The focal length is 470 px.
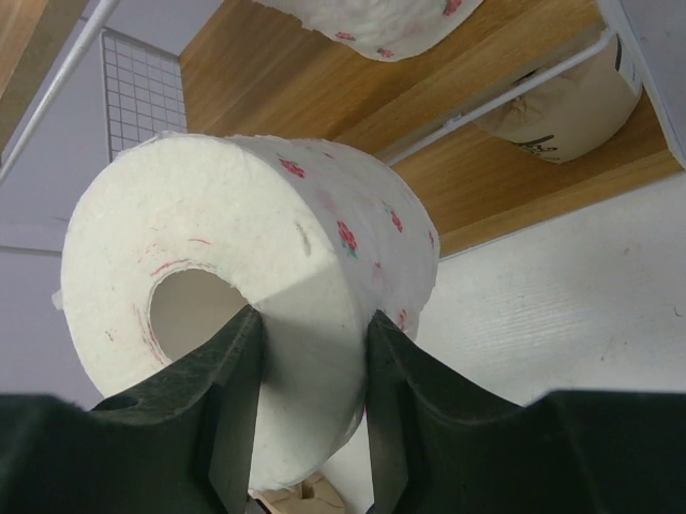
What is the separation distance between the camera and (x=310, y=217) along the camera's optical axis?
4.70 inches

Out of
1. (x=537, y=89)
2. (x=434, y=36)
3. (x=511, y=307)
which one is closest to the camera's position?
(x=434, y=36)

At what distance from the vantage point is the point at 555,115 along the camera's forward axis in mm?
323

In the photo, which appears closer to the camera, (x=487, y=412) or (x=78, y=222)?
(x=487, y=412)

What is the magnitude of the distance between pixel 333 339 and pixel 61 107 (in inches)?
22.87

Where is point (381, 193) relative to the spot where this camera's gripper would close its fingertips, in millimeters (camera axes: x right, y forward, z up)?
(24, 29, 42)

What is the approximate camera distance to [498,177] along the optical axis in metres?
0.453

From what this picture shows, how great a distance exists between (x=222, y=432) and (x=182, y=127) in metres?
0.352

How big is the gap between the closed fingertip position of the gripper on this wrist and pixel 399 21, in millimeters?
138

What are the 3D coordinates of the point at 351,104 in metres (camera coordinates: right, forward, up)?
(0.004, 0.263, 0.086)

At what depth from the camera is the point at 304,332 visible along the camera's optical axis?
127 mm

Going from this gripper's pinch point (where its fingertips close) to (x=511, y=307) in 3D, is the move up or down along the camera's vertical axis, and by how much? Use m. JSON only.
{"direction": "down", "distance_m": 0.031}

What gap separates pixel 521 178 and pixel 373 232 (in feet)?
1.097

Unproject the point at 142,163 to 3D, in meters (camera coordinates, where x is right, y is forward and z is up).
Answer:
(-0.058, 0.132, 0.027)

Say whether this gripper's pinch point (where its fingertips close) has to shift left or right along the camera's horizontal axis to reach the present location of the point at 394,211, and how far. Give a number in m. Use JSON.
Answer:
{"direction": "right", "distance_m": 0.030}

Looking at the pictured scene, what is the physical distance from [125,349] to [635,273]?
1.279 ft

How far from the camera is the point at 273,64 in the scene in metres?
0.310

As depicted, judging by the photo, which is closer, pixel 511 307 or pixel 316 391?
pixel 316 391

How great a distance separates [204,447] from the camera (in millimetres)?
68

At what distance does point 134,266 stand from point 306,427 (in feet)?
0.235

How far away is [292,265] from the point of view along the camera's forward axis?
12.4cm

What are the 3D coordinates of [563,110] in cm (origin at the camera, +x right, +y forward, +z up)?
(14.9, 32.1, 9.9)

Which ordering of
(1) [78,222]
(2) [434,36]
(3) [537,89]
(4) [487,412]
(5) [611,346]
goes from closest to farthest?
1. (4) [487,412]
2. (1) [78,222]
3. (2) [434,36]
4. (3) [537,89]
5. (5) [611,346]

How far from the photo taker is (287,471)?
139mm

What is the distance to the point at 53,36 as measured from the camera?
0.126 m

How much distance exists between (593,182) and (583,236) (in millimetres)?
47

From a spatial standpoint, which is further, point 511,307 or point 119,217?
point 511,307
